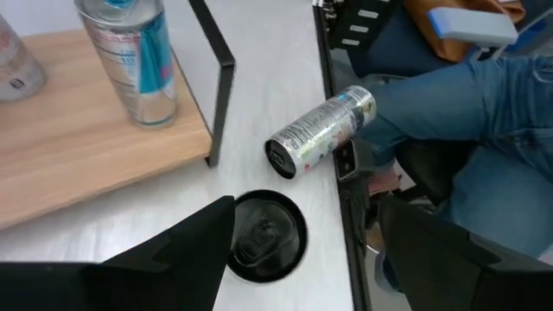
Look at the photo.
* **lateral correction for the black-topped can:** left
* **the black-topped can distance to camera:** 16.0cm
